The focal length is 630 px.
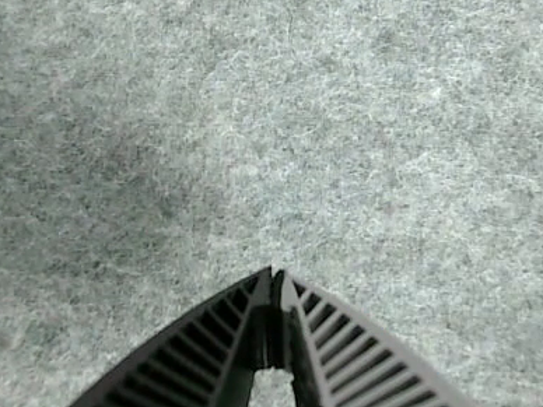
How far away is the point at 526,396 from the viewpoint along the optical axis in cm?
15.9

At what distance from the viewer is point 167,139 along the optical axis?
166mm

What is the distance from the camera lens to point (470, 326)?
0.528 ft

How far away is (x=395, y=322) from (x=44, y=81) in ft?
0.36

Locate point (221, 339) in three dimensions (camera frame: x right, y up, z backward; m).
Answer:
(-0.009, -0.024, -0.111)

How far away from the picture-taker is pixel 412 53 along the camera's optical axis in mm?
169

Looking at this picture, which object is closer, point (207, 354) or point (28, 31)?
point (207, 354)

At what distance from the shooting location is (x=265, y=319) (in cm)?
12.2

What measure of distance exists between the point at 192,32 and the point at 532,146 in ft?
0.32

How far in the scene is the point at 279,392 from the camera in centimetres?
15.9

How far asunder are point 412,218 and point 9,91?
110mm

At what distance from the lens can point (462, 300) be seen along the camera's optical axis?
0.531ft

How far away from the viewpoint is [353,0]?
0.560 ft

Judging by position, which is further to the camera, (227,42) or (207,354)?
(227,42)

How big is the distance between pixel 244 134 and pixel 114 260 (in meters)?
0.05

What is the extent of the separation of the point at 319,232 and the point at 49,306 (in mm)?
70

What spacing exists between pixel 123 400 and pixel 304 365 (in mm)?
29

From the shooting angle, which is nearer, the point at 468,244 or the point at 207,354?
the point at 207,354

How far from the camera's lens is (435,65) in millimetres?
169

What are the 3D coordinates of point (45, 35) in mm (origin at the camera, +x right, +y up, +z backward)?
(-59, 44, -169)

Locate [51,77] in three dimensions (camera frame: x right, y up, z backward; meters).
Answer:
(-0.057, 0.033, -0.168)
